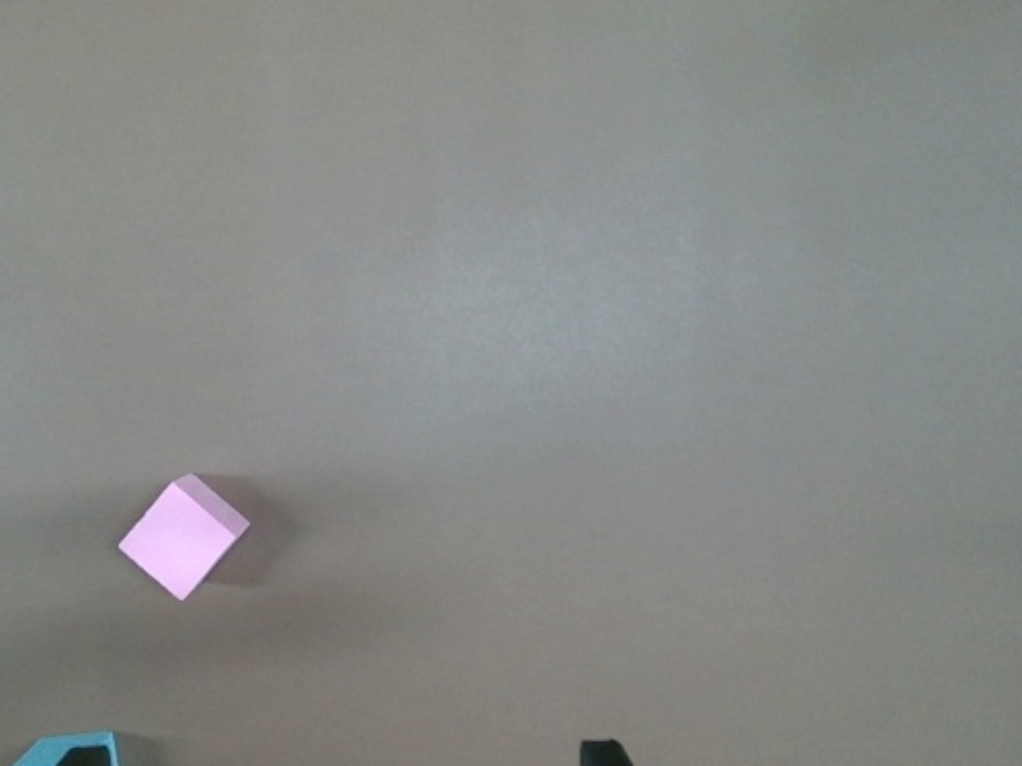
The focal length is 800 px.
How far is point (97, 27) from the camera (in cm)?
57.4
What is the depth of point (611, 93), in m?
0.577
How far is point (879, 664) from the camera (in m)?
0.619
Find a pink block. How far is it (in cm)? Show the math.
Location: (189, 527)
Edges: (152, 508), (215, 562)
Size in pixels = sqrt((215 - 152)^2 + (562 - 508)^2) = 83 px
Actual size ≈ 5.8 cm
Distance from the camera = focal length * actual size / size in pixels = 800 * 5.8 / 83 = 55.9 cm
